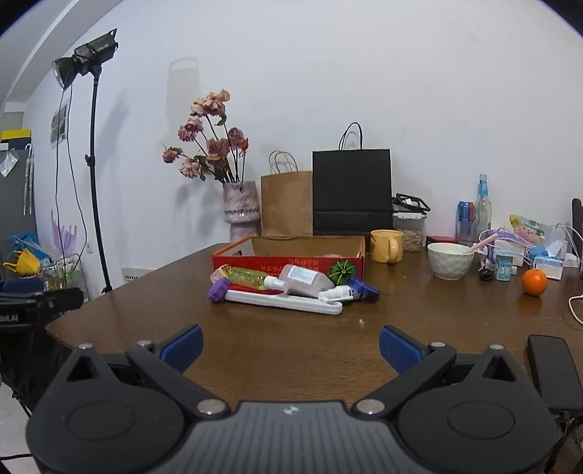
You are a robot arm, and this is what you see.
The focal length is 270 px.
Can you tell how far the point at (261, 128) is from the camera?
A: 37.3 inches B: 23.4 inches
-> A
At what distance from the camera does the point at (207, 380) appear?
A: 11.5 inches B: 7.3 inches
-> A
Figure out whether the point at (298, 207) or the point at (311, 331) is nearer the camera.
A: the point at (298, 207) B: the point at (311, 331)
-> B
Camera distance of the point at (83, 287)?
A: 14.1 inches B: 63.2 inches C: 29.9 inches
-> B
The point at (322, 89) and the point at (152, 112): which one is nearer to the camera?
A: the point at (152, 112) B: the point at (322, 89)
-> B
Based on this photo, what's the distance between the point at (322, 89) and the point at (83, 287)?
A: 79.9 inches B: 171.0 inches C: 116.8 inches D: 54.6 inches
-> A
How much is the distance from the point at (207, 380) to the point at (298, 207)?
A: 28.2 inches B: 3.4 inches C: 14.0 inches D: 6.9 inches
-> A
